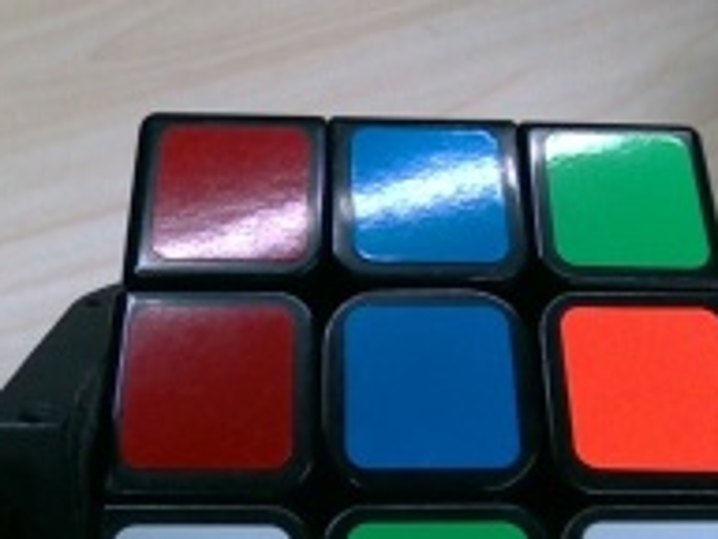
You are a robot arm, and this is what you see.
[request] How far is the multicoloured puzzle cube @ [439, 421] from where the picture was taken?
[reply] 6.2 cm
[request] How far is the point at [218, 290] from where the picture was taken?
[reply] 6.7 cm
[request] How far is the point at [162, 271] from where the picture was taken?
[reply] 6.7 cm
[request] How far is the point at [95, 20] from where the picture was taken?
[reply] 23.1 cm
